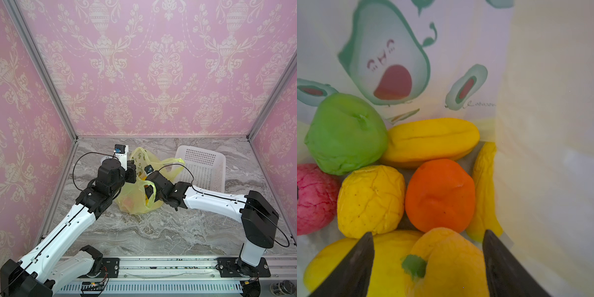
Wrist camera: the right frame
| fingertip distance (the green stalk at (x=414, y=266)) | 2.5 cm |
